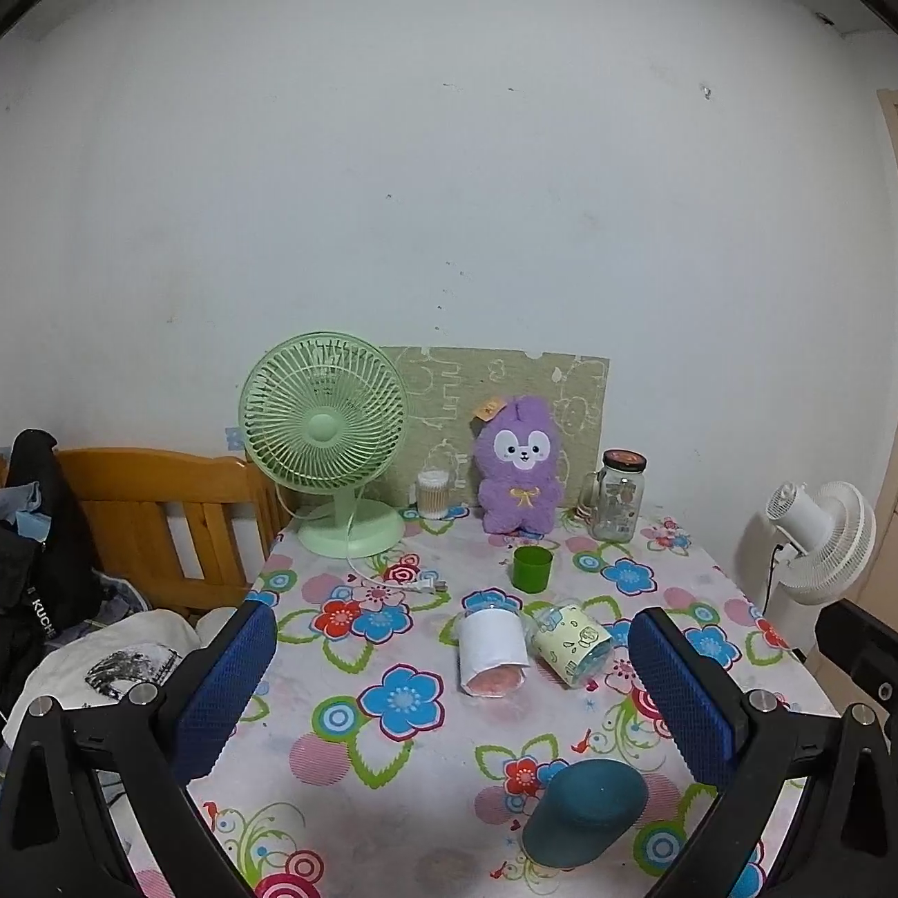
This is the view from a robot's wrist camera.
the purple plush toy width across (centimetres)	13
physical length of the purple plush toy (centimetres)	22
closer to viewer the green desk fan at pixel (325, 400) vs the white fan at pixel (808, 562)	green desk fan
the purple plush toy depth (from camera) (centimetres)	67
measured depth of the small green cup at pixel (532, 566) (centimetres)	53
